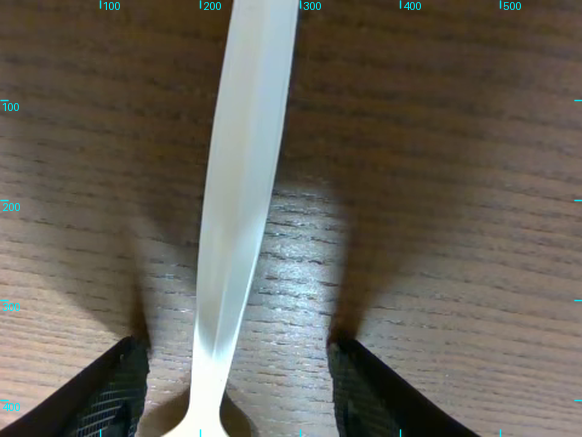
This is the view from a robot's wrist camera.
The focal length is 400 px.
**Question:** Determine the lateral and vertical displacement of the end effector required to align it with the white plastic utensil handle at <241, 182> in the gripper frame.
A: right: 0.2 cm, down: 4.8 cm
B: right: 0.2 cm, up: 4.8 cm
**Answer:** B: right: 0.2 cm, up: 4.8 cm

